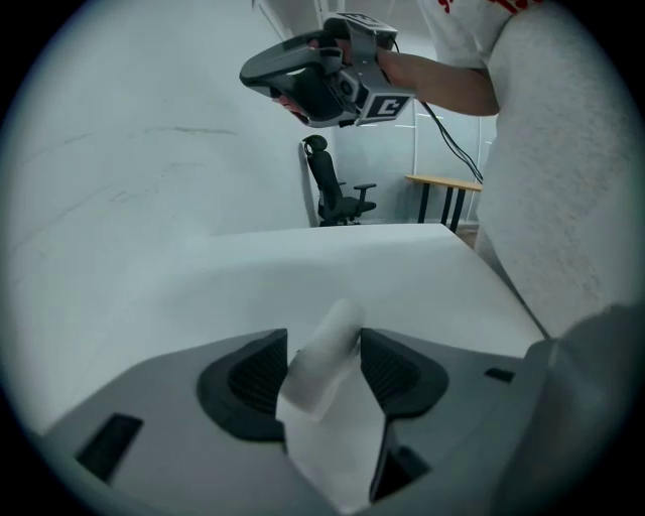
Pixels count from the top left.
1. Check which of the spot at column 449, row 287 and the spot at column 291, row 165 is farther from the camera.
It would be the spot at column 291, row 165.
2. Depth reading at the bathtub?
I can't tell, because I don't see any bathtub.
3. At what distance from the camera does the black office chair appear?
It's about 161.9 cm away.
